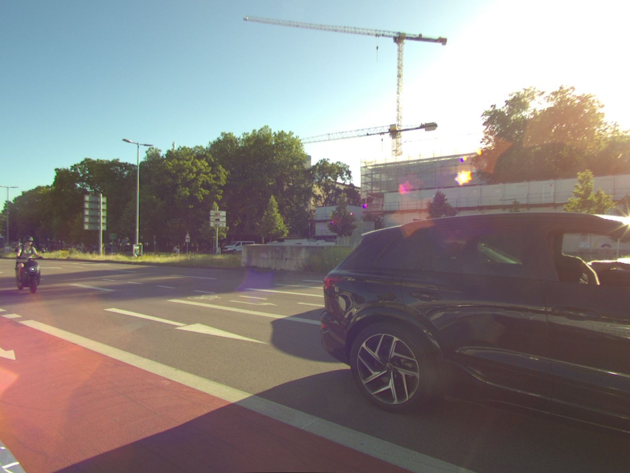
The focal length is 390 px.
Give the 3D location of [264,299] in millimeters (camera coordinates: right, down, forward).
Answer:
(-1273, 1517, 9714)

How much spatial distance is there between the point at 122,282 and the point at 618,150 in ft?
217

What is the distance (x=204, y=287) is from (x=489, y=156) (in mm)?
58439

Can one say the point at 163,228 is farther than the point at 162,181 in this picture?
Yes

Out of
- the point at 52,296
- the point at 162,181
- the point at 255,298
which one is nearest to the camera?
the point at 255,298

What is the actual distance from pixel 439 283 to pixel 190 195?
200 feet

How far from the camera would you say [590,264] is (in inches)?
136

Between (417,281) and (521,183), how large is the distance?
158 feet

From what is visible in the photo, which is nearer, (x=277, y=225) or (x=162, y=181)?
(x=277, y=225)

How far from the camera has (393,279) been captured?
335 centimetres

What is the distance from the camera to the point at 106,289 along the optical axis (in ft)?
39.5

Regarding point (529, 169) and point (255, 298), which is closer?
point (255, 298)

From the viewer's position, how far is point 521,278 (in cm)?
298

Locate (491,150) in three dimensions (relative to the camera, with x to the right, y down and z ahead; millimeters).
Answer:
(26521, -12602, 61074)

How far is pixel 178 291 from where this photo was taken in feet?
37.9

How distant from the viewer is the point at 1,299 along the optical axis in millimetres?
10125

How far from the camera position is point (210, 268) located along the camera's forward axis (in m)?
19.6

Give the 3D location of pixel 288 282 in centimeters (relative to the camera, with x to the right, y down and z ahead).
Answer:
(-95, 155, 1349)

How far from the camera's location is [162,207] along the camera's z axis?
57.4m

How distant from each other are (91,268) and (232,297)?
663 inches

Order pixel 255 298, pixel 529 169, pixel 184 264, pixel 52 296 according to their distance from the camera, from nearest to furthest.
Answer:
pixel 255 298, pixel 52 296, pixel 184 264, pixel 529 169

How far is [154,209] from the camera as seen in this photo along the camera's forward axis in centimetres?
6245

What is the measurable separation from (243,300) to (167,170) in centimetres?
5606
